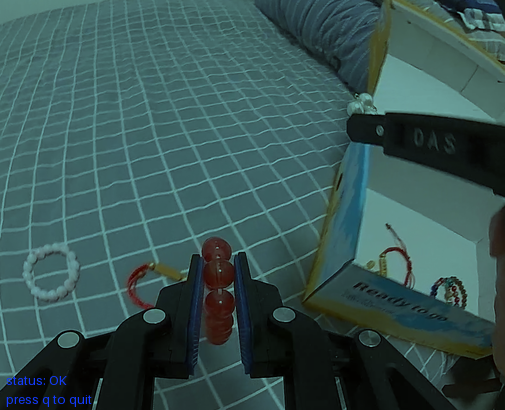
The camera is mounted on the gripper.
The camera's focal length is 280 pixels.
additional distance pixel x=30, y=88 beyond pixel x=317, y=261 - 12.3 cm
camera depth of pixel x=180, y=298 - 8.5 cm
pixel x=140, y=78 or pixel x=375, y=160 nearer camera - Pixel x=375, y=160
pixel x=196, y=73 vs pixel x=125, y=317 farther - Pixel x=196, y=73
